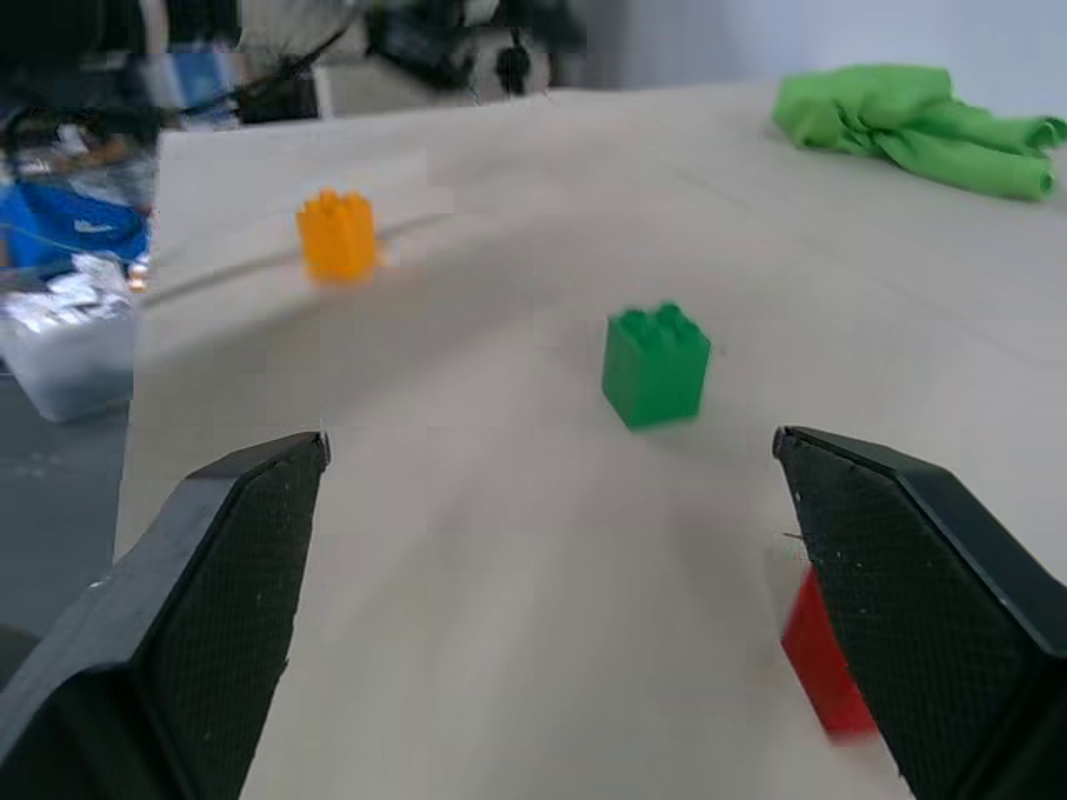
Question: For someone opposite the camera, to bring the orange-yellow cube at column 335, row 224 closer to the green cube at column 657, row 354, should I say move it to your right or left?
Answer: Left

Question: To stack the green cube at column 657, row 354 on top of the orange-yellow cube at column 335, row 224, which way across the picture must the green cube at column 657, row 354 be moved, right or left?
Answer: Left

